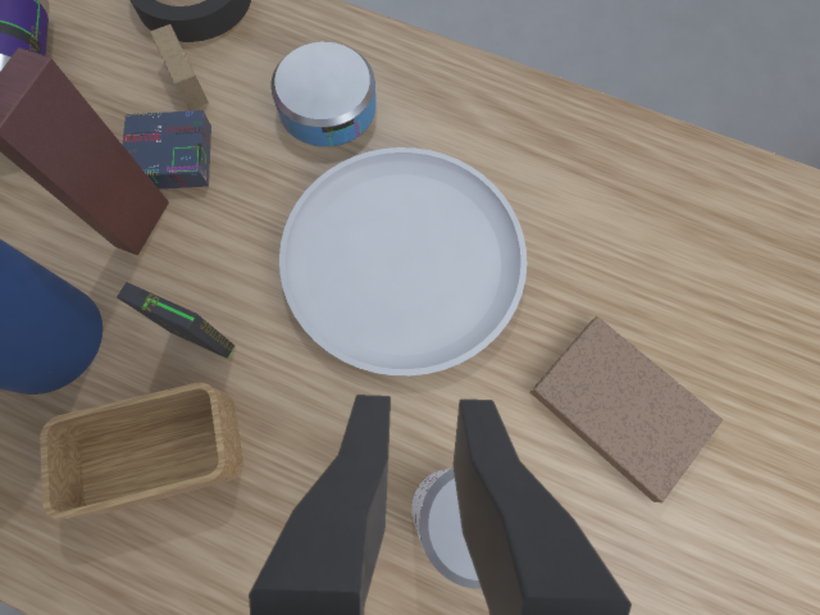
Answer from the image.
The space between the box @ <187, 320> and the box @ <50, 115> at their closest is 6.5 centimetres.
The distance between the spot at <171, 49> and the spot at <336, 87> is 14.3 centimetres.
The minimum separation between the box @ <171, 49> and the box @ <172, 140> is 1.7 centimetres.
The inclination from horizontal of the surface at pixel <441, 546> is 1 deg.
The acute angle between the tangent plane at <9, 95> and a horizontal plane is 0 deg.
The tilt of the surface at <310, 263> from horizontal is 2 deg.
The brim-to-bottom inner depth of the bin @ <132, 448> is 3.8 centimetres.
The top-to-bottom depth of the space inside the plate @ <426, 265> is 1.3 centimetres.
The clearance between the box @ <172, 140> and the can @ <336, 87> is 5.8 centimetres.
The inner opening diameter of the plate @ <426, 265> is 18.0 centimetres.
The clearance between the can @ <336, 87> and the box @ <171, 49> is 6.1 centimetres.
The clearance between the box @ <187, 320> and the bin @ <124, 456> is 2.5 centimetres.
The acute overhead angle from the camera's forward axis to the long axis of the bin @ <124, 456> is 72 deg.
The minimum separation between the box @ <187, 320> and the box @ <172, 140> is 11.3 centimetres.
